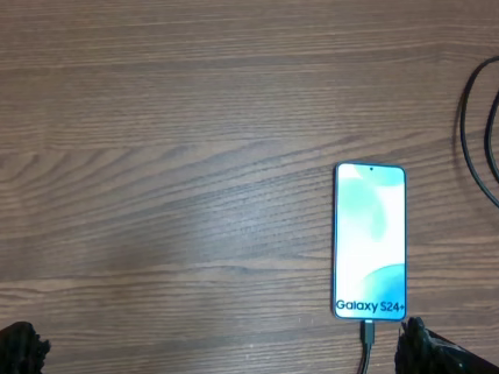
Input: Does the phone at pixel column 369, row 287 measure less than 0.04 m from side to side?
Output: no
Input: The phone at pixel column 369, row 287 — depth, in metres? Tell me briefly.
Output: The depth of the phone at pixel column 369, row 287 is 0.377 m.
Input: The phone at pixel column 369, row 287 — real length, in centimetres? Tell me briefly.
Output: The overall length of the phone at pixel column 369, row 287 works out to 15.7 cm.
